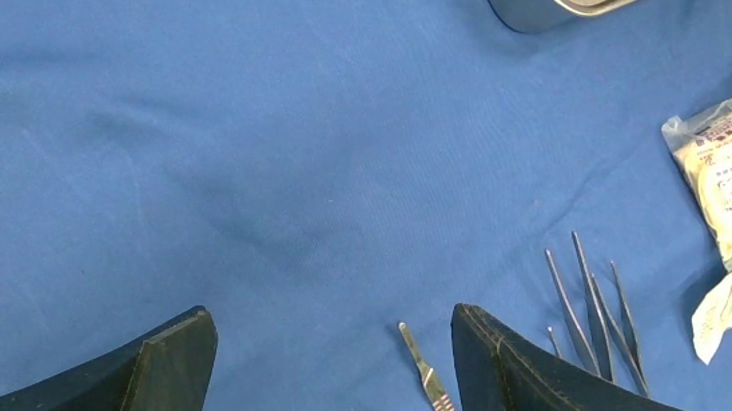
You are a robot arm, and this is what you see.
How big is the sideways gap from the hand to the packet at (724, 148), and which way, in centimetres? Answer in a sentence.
The lateral move that lines the hand up with the packet at (724, 148) is 22.5 cm to the right.

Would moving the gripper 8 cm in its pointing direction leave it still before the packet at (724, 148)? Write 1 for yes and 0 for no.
1

